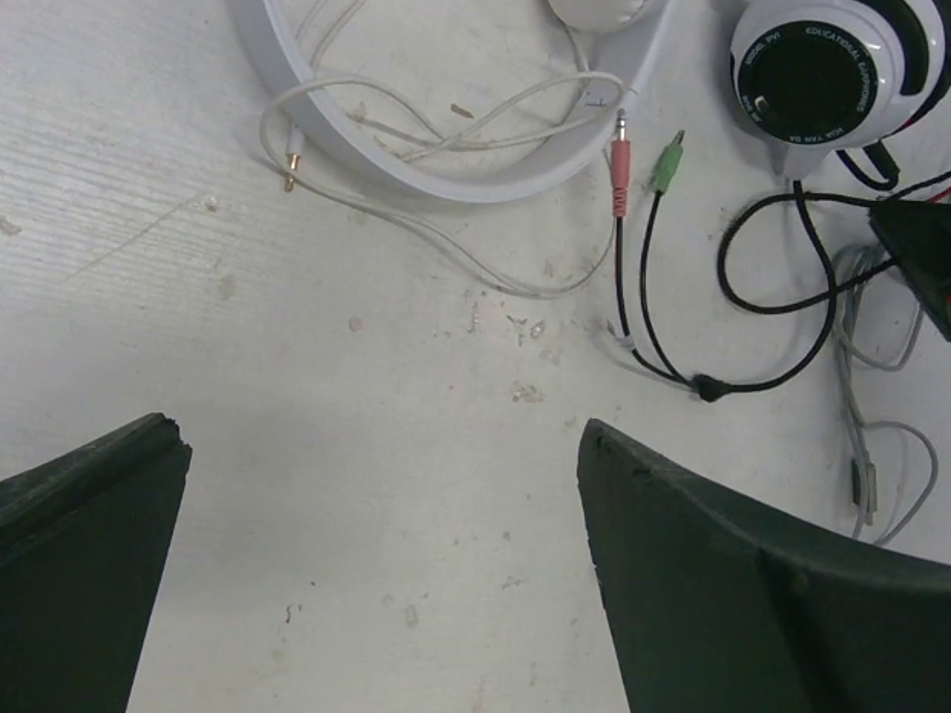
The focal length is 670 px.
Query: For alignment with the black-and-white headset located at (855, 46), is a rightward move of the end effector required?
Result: Yes.
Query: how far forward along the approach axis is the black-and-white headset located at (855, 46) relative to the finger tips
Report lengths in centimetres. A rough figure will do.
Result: 23 centimetres.
